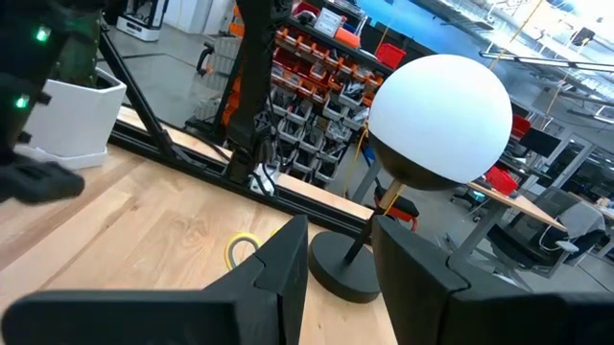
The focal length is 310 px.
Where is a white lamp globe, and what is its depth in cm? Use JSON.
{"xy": [439, 116], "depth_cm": 39.9}
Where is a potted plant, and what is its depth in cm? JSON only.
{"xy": [69, 126], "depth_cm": 44.9}
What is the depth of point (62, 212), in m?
0.411
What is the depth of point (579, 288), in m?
3.216
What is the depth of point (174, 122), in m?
2.733
